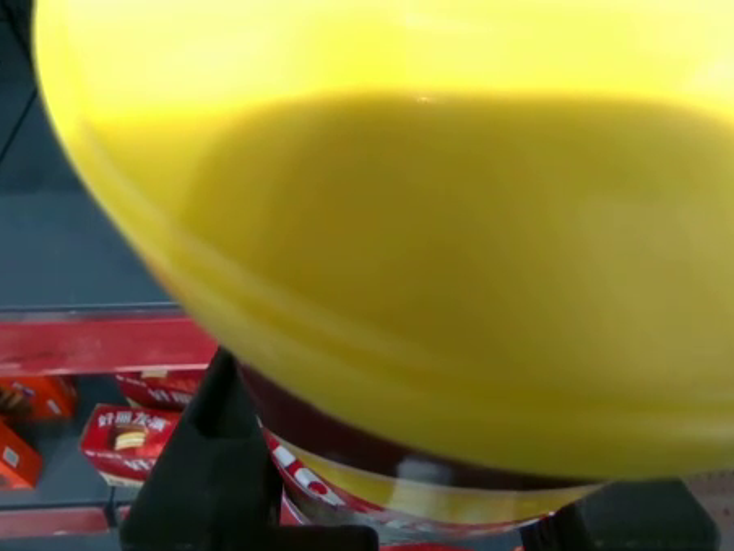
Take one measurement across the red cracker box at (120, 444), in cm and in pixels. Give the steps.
Real span: about 9.3 cm
Opposite edges: (104, 475), (140, 408)
Apparent span = sqrt((140 - 104)^2 + (475 - 408)^2) = 76 px
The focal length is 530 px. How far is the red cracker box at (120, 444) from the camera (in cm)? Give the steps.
Distance from the camera = focal length * real span / apparent span = 530 * 9.3 / 76 = 64.9 cm
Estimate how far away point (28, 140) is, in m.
0.463
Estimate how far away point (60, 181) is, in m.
0.436
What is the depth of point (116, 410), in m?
0.642
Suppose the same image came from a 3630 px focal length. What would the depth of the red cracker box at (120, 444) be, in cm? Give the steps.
Distance from the camera = focal length * real span / apparent span = 3630 * 9.3 / 76 = 444.2 cm
